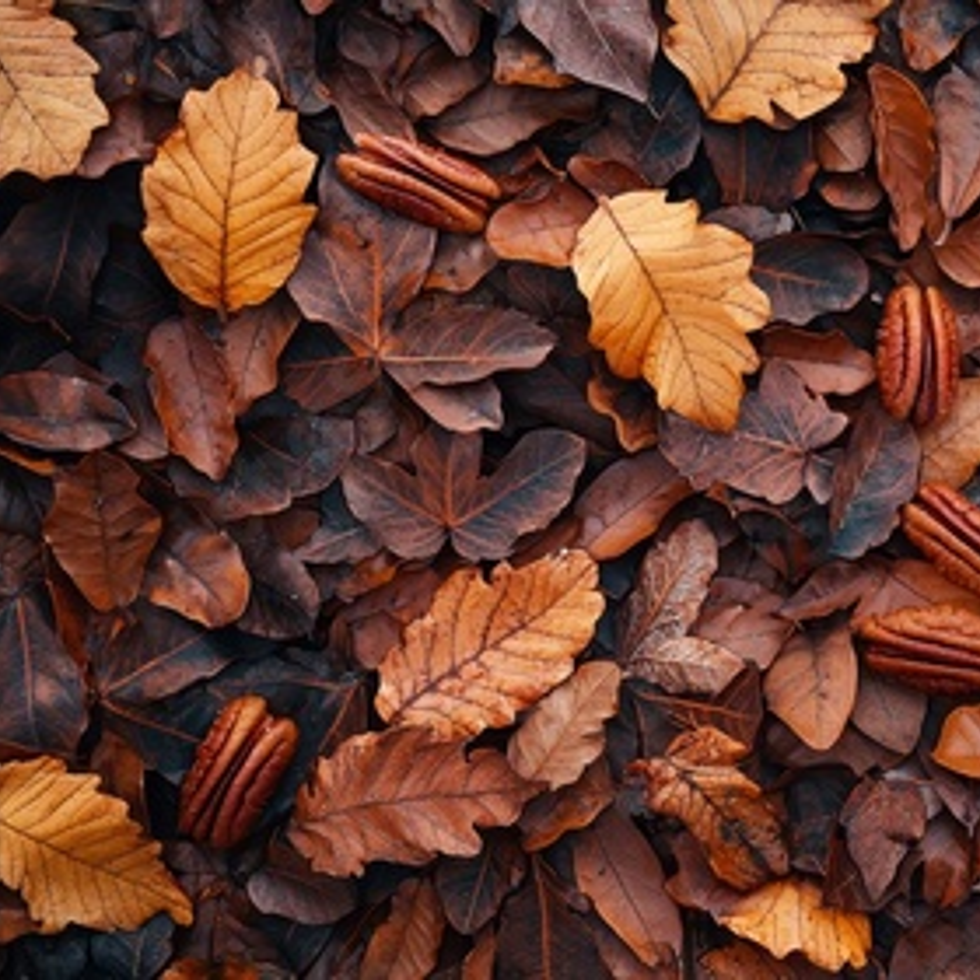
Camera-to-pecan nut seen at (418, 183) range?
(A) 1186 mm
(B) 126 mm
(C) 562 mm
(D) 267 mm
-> (C) 562 mm
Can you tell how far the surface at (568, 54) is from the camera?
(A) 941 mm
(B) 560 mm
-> (B) 560 mm
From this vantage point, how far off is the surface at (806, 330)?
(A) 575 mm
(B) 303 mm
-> (A) 575 mm
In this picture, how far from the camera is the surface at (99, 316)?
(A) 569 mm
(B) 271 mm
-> (A) 569 mm
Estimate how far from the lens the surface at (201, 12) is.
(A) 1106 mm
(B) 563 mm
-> (B) 563 mm
